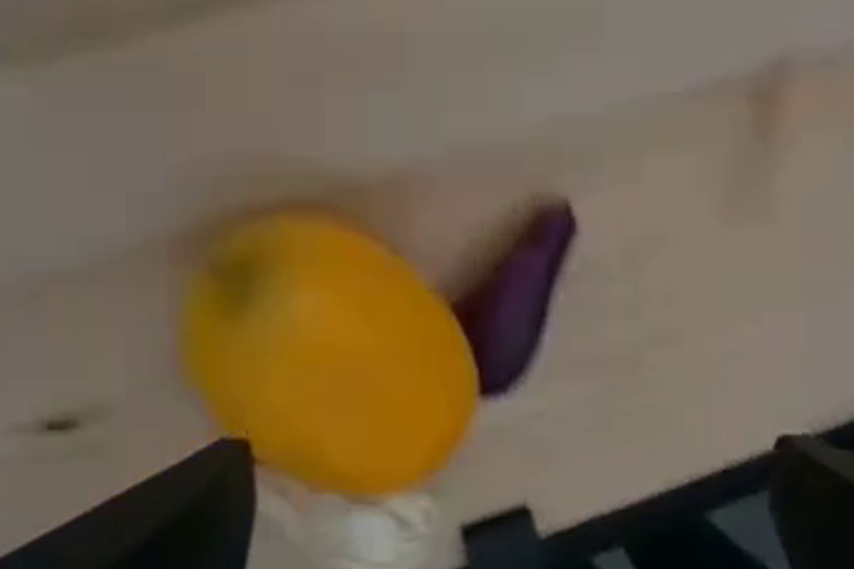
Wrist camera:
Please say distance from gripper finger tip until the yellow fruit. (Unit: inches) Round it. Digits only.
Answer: 3
